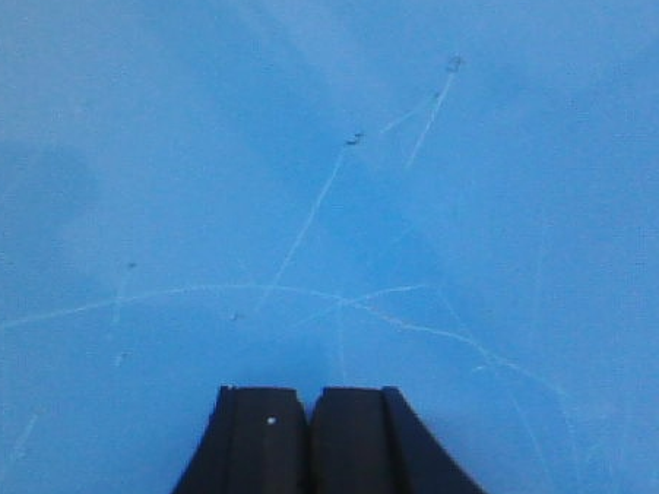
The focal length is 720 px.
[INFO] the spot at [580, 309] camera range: 14cm
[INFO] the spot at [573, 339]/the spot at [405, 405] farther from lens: The spot at [573, 339]
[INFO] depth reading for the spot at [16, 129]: 13cm
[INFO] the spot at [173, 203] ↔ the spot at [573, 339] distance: 8cm
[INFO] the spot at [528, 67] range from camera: 14cm
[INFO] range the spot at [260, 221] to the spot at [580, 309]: 6cm
